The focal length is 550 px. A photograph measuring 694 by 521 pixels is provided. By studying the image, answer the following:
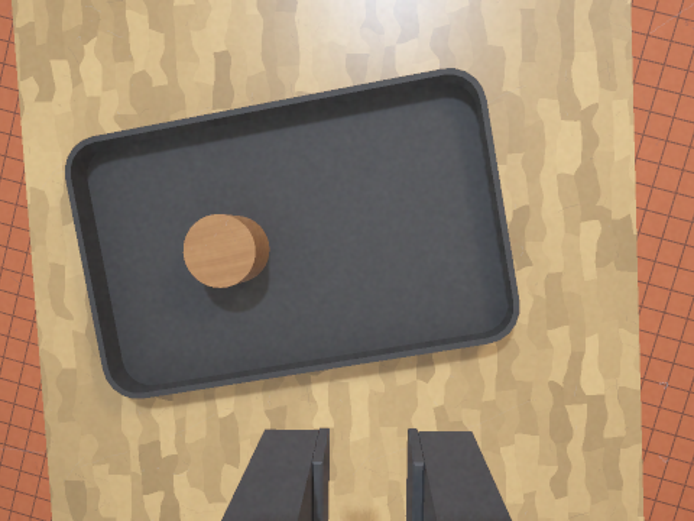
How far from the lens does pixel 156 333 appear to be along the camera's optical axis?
0.29 metres

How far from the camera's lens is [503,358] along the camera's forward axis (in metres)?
0.27

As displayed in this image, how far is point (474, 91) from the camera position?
25.4 centimetres

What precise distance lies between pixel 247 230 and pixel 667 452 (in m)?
0.23

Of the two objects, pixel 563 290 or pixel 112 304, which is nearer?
pixel 563 290

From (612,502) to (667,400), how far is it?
0.06 meters

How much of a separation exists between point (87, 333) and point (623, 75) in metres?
0.30

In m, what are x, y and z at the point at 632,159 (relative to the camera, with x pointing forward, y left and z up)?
(0.259, -0.137, 0.048)

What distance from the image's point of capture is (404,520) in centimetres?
28.0

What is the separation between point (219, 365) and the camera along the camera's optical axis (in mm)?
283

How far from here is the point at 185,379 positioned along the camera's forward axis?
0.29m

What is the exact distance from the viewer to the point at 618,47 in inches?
10.14

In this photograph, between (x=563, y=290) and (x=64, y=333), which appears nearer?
(x=563, y=290)

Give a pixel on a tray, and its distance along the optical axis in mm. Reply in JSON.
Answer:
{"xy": [333, 217], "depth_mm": 273}

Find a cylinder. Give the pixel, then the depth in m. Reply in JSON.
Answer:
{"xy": [226, 249], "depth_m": 0.253}

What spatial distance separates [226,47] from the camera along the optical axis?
0.28m

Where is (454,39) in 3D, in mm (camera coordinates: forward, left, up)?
(266, -52, 107)

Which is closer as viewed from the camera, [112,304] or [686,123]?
[686,123]

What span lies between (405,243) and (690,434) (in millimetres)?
169
